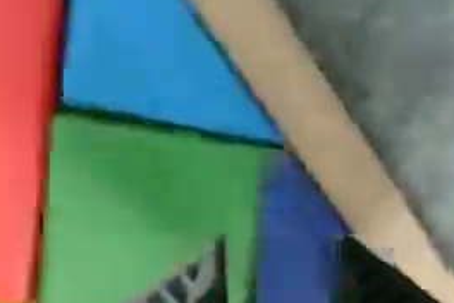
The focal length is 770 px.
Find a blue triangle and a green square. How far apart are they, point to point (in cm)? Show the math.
Blue triangle: at (141, 57), depth ≈ 12.3 cm
Green square: at (145, 197), depth ≈ 13.1 cm
Difference in the image plane ≈ 2.2 cm
Depth difference = 13.1 - 12.3 = 0.8 cm
Distance = √(difference in the image plane² + depth difference²) = √(2.2² + 0.8²) = 2.3 cm
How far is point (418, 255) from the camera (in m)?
0.14
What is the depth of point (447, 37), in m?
0.12
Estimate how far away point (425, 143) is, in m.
0.13
